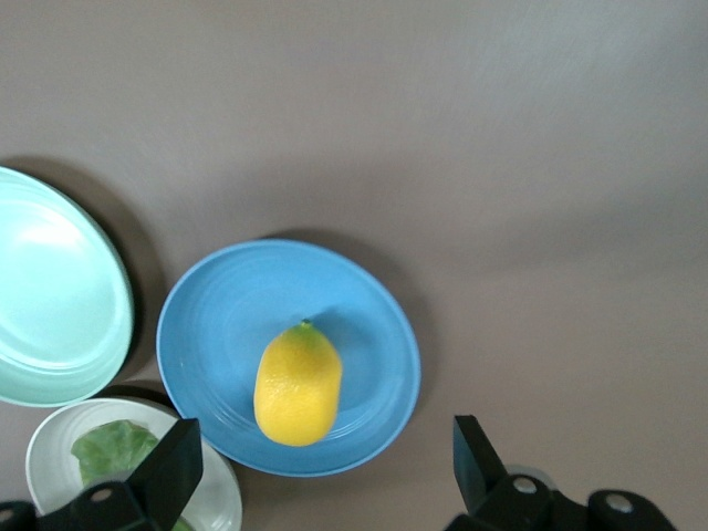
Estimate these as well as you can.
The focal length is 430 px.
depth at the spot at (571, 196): 28.4 cm.
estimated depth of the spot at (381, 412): 33.7 cm.
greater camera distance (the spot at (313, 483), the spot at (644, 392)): The spot at (313, 483).
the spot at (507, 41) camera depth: 25.9 cm.
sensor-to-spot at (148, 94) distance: 29.6 cm.
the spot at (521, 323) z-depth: 31.6 cm.
